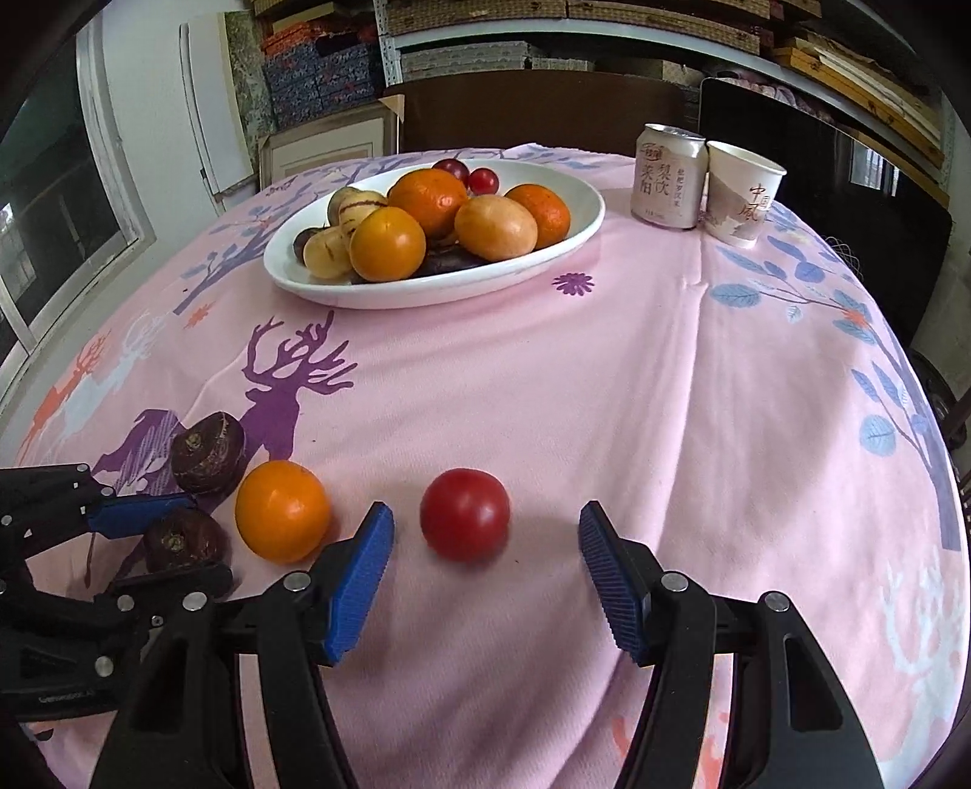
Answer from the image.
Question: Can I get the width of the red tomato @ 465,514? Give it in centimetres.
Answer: 2.9 cm

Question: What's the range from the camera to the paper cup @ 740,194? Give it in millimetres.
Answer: 210 mm

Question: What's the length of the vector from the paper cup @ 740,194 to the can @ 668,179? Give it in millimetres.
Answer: 63 mm

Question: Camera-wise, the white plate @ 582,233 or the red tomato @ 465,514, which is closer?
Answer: the red tomato

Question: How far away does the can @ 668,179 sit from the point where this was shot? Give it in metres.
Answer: 0.235 m

